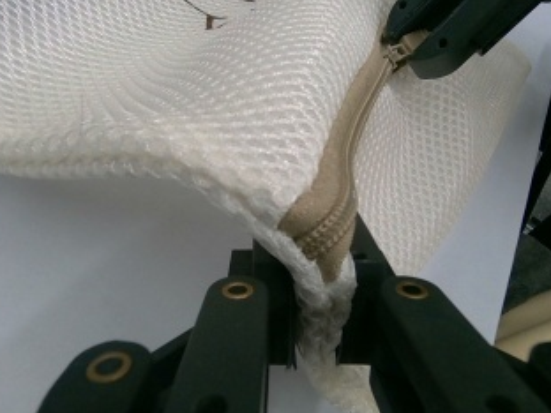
What's the depth to point (426,34)? Answer: 0.143 m
In the actual world, point (426,34) is how far from point (0,110)? Answer: 0.143 m
Depth of point (0,110) from the viewer? Answer: 0.105 m
Where along the depth axis is point (18,216), counting from the camera? Answer: 0.132 m
what's the real distance point (50,288) to point (18,216) Answer: 0.030 m
How far away does point (50,288) sit from the point where this was shot? Answer: 0.123 m
